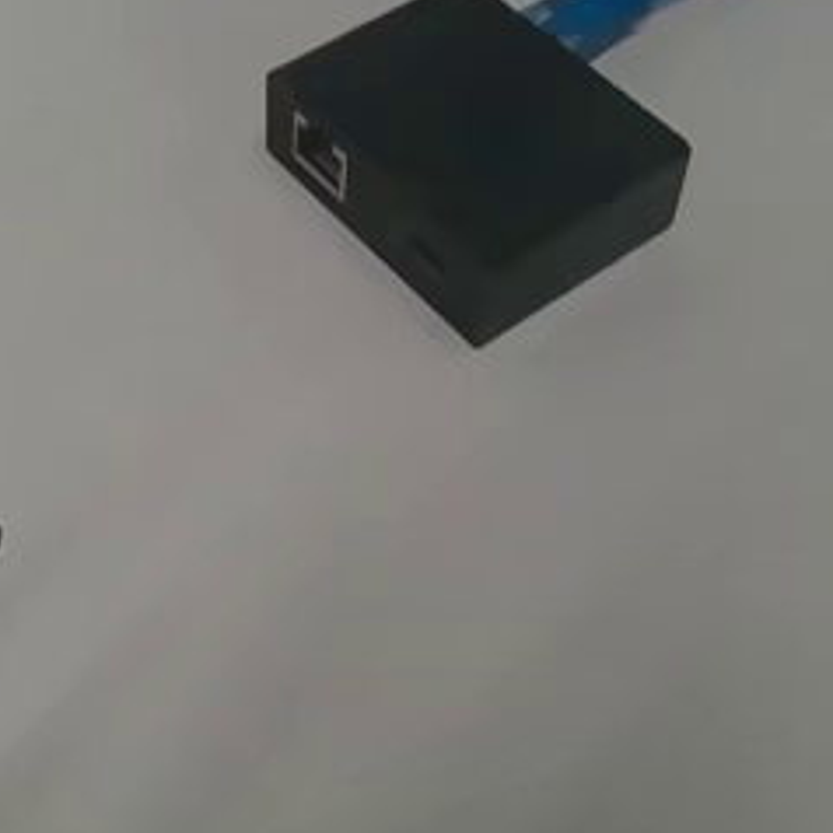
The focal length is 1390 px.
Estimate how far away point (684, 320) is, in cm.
22.8
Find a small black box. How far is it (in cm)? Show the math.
Location: (477, 148)
Edges: (351, 32), (603, 265)
Size in pixels = √((603 − 351)² + (265 − 32)²) = 343 px
True size ≈ 6.0 cm
Depth = focal length × true size ÷ size in pixels = 1390 × 6.0 ÷ 343 = 24.3 cm
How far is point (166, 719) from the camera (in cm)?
17.8
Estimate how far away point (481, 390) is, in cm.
21.9
